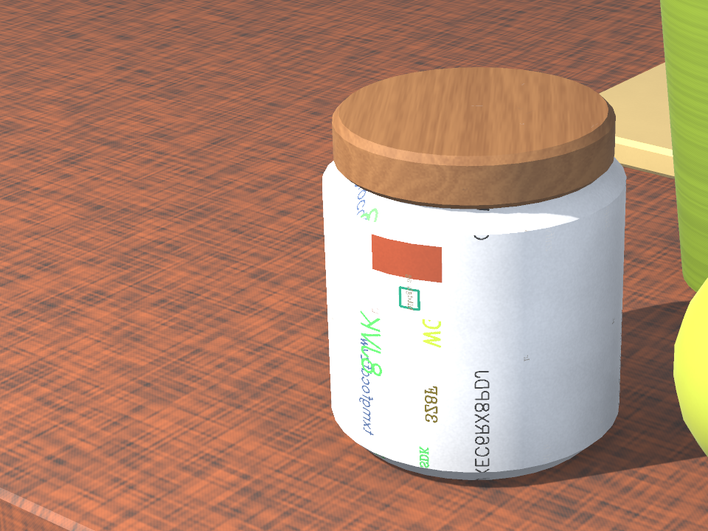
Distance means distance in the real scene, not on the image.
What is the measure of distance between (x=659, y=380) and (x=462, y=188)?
12.5 centimetres

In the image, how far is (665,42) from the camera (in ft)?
1.942

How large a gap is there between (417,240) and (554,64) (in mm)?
394

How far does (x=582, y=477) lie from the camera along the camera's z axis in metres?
0.509

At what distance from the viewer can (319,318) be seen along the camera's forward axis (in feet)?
1.996

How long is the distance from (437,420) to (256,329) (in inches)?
4.78

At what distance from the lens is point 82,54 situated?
2.923 ft

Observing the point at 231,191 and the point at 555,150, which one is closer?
the point at 555,150

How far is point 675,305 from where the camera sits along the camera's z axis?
60.9cm

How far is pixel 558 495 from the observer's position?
0.500 m

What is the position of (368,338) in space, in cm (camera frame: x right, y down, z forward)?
(0.4, 2.0, 49.9)

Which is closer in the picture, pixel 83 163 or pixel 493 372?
pixel 493 372

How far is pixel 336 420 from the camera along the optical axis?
0.530 metres

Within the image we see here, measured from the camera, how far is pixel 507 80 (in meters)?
0.525

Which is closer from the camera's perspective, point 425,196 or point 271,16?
point 425,196

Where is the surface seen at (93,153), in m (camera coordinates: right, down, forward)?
(-0.110, -0.047, 0.763)

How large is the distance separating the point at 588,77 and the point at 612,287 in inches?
13.63
